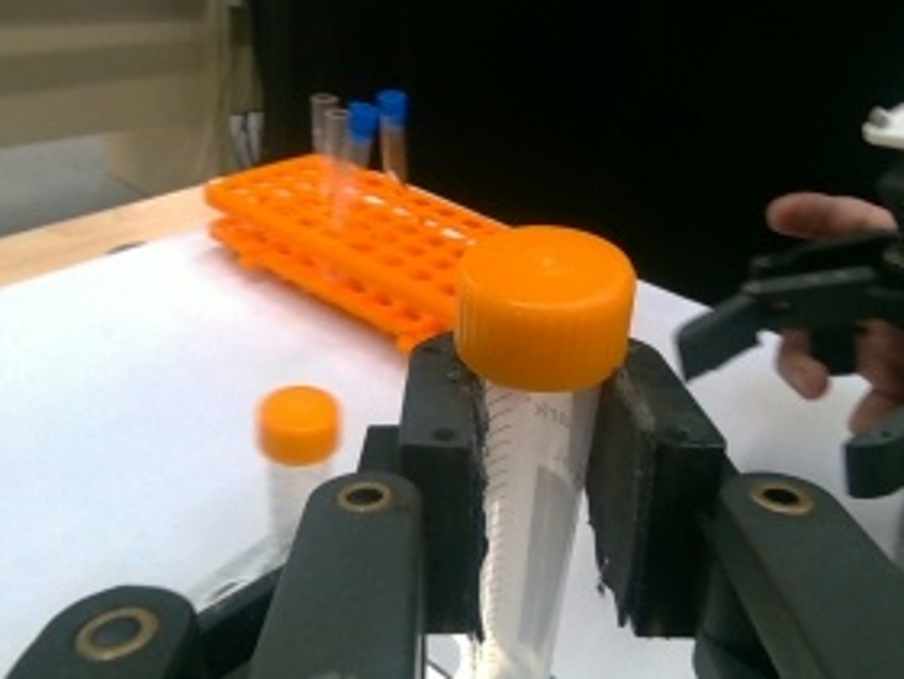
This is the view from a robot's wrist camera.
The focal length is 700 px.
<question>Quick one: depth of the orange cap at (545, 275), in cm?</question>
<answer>8.3</answer>
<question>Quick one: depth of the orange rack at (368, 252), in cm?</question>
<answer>42.7</answer>
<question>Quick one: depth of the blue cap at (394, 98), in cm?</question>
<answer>43.5</answer>
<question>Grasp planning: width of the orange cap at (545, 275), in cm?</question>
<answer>2.0</answer>
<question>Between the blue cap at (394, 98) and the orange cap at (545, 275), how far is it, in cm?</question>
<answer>39.1</answer>
